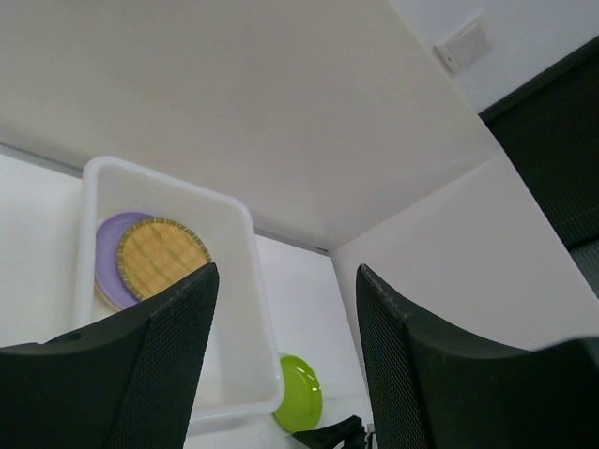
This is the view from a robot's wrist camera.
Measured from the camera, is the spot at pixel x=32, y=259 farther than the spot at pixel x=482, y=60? No.
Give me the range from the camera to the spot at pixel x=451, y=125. 77.4 cm or so.
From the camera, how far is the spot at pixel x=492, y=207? It's roughly 87.4 cm from the lens.
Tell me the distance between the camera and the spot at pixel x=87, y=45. The spot at pixel x=87, y=45 sits about 48.7 cm away.
